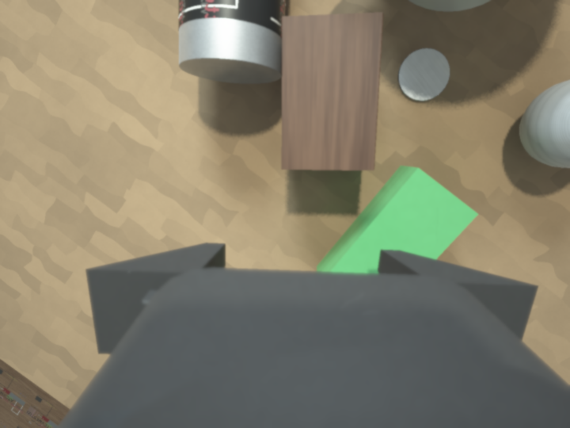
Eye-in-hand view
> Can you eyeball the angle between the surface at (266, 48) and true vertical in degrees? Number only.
36
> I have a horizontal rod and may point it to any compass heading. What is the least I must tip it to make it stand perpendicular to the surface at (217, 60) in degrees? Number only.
2
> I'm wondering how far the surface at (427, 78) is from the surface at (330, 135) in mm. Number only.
73
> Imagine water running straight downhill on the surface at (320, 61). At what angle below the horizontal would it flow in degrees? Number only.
0
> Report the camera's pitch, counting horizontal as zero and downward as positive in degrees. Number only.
78
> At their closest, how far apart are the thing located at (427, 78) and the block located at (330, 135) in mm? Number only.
16
